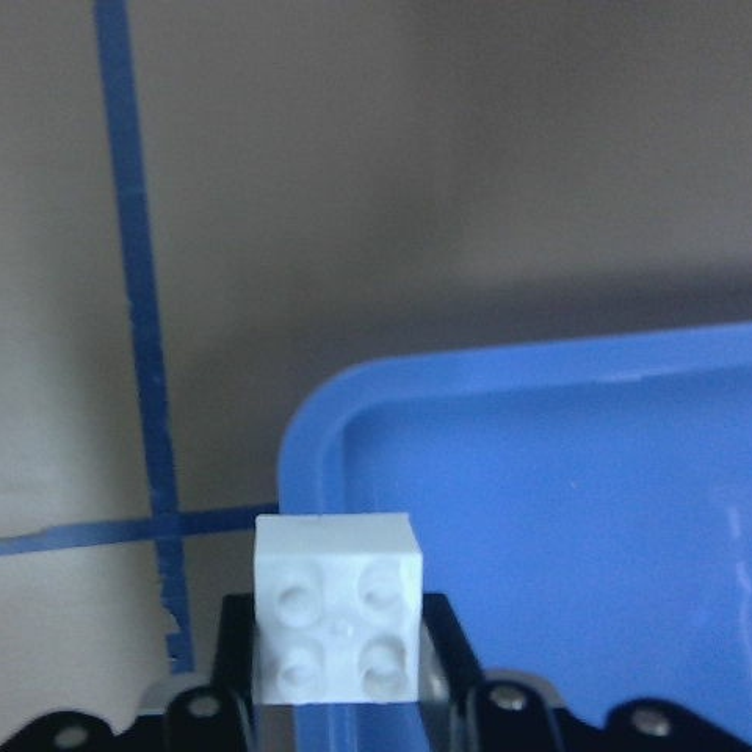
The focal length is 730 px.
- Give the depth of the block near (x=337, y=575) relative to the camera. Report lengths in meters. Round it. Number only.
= 0.14
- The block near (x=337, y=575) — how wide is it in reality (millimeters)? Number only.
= 32
